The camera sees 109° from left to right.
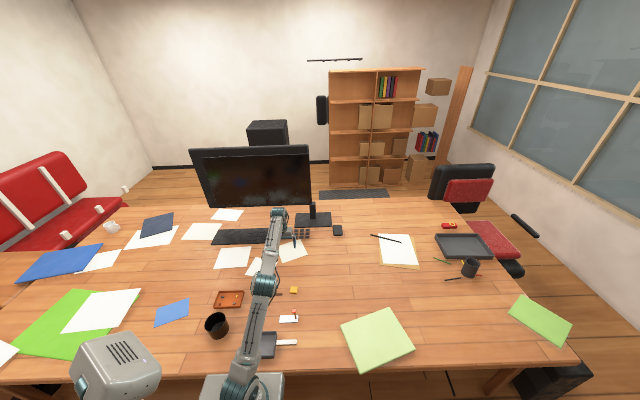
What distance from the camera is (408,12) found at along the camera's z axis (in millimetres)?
3607

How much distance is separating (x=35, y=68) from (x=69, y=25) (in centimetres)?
98.6

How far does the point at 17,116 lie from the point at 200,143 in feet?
7.531

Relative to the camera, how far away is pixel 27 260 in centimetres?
197.7

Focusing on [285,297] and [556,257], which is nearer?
[285,297]

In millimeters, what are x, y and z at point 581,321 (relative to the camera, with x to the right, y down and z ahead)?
(2408, 1119, 2124)

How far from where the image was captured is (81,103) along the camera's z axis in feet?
11.660

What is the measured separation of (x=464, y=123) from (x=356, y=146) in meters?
2.262

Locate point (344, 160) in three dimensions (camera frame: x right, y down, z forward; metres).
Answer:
(0.405, -0.653, 3.815)

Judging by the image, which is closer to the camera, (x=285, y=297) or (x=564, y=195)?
(x=285, y=297)

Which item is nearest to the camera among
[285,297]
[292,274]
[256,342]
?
[256,342]

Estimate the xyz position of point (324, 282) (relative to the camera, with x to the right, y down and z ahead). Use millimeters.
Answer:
(33, 602, 1682)

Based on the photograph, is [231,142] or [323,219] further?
[231,142]

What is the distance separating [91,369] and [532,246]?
3.960 metres

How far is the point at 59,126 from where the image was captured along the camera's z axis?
3240 mm

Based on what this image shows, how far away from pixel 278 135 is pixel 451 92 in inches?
132.21

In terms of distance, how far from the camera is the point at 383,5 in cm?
355.4

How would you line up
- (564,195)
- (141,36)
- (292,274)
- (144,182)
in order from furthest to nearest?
(144,182)
(141,36)
(564,195)
(292,274)

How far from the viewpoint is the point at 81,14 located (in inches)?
139.73

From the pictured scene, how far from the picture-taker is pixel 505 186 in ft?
11.320

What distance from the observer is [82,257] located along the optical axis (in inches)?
76.11

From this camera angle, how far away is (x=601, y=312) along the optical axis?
218.6 centimetres

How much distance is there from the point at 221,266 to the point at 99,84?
4.318 metres
